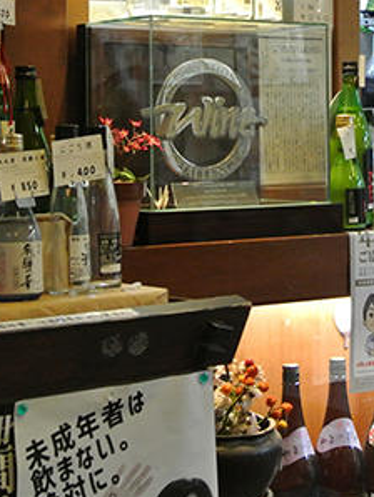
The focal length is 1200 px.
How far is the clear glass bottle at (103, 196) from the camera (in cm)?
178.2
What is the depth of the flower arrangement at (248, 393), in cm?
202.1
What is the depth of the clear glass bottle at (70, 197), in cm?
173.6
